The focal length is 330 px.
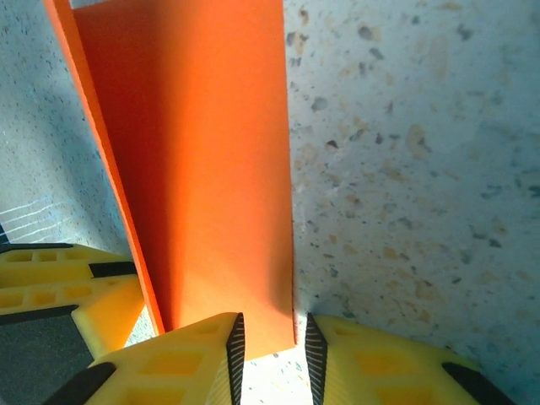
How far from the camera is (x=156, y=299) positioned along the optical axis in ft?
0.474

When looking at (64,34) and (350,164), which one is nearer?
(350,164)

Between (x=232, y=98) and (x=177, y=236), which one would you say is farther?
(x=177, y=236)

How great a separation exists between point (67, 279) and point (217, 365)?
12.5 cm

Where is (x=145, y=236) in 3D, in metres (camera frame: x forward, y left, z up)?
(0.133, 0.051, -0.012)

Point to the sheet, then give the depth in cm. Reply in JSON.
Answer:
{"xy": [202, 152], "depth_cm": 9.5}

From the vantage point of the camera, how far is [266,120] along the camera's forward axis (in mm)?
76

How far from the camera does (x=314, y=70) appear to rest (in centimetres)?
6.3

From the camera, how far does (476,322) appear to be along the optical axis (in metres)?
0.060

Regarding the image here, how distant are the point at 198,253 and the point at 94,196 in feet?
0.303

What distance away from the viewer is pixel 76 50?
0.315ft

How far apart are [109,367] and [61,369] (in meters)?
0.087

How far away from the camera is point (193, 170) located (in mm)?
101

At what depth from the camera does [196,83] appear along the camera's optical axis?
86mm

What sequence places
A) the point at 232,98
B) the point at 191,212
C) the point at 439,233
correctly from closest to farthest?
the point at 439,233 < the point at 232,98 < the point at 191,212

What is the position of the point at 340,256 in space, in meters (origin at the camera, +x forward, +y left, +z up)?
(0.076, -0.016, -0.012)

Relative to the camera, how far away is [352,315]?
8.1 centimetres

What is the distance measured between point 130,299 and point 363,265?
0.388 feet
